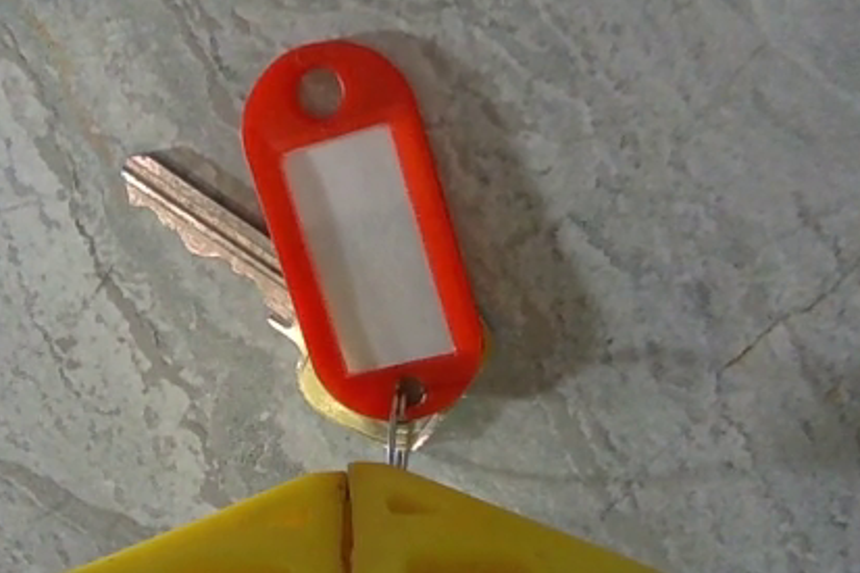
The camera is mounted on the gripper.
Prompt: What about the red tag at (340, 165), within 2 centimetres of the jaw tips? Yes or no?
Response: No.

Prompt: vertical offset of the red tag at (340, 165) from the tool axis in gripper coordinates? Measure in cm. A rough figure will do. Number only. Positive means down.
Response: -3

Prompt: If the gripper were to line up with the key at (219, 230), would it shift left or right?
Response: left

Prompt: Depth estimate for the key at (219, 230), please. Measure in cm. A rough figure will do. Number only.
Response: 11

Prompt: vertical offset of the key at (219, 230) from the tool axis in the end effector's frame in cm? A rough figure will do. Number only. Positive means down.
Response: -2

